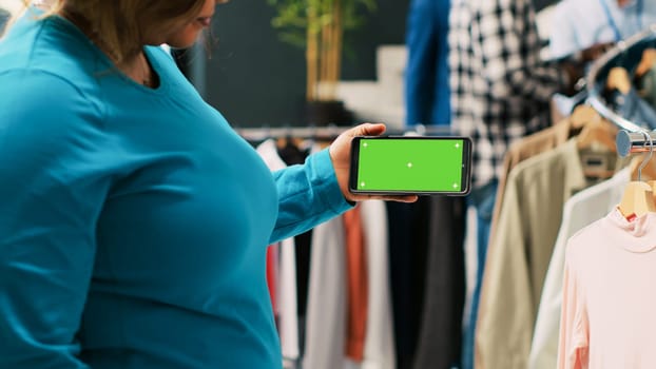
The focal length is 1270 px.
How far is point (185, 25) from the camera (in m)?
1.607
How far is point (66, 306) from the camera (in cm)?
149.0
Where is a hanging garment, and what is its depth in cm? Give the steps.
Position in the image: (284, 272)
Edges: (271, 139), (292, 361)
Size in pixels = √((292 - 271)² + (361 - 139)²) = 223 px
Actual size ≈ 56.8 cm
Distance = focal length × actual size / size in pixels = 1270 × 56.8 / 223 = 323.5 cm
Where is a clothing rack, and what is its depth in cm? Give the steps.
Position in the image: (334, 131)
Edges: (237, 133), (452, 131)
Size in pixels = √((452 - 237)² + (133 - 131)²) = 215 px
Actual size ≈ 58.1 cm
Distance = focal length × actual size / size in pixels = 1270 × 58.1 / 215 = 343.2 cm
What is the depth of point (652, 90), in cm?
266.7
